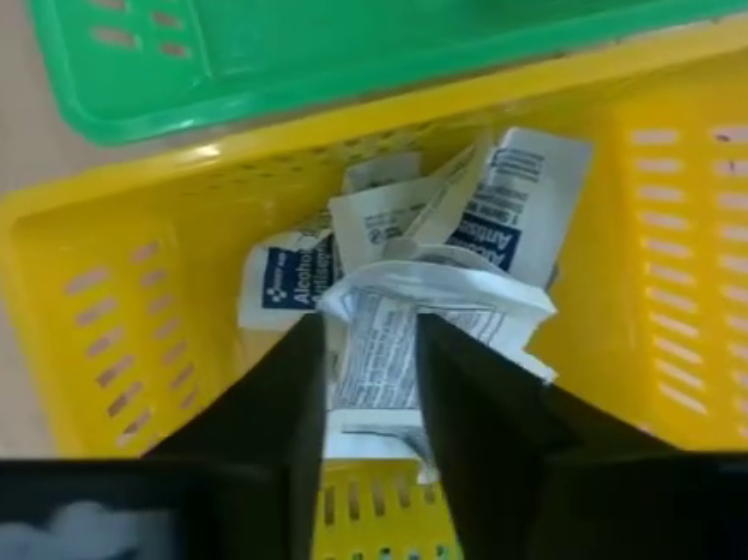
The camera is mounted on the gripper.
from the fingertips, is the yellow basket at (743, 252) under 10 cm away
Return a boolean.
True
